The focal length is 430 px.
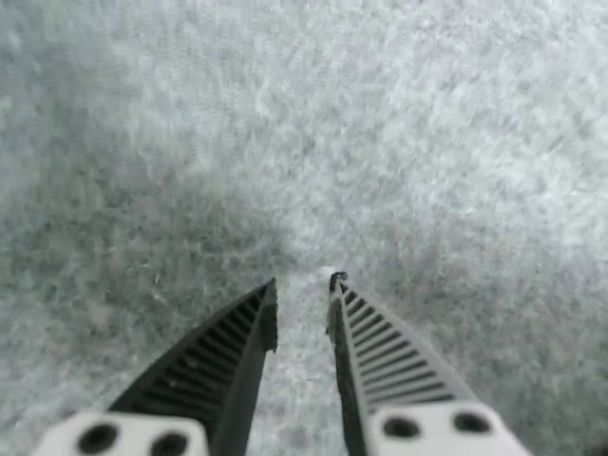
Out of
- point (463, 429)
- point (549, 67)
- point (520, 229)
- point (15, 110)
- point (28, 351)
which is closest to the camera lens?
point (463, 429)

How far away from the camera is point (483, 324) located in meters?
0.164

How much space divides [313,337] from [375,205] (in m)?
0.057

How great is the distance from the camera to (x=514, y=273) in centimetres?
17.4

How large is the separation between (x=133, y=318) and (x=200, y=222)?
38 mm

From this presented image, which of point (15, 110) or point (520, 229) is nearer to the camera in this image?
point (15, 110)

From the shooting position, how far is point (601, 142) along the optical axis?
8.16 inches

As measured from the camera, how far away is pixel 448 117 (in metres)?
0.190

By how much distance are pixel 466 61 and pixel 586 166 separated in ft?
0.244

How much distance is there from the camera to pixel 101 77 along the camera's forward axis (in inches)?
6.23

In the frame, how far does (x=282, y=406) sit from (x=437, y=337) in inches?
2.43

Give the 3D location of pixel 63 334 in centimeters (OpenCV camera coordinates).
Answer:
(-7.4, 3.3, 13.1)

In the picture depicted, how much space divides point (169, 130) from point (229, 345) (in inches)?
3.59

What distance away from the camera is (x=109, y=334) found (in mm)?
134

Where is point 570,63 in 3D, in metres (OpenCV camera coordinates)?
(0.136, -0.084, 0.219)

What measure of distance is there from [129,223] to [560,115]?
199mm

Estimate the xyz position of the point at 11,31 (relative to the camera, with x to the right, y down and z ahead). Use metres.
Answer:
(-0.107, -0.071, 0.156)

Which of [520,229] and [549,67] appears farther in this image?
[549,67]

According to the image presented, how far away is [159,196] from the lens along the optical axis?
0.493 feet

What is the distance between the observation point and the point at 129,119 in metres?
0.156

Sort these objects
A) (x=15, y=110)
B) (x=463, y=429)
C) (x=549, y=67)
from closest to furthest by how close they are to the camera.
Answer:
1. (x=463, y=429)
2. (x=15, y=110)
3. (x=549, y=67)

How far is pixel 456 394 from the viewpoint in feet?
0.263
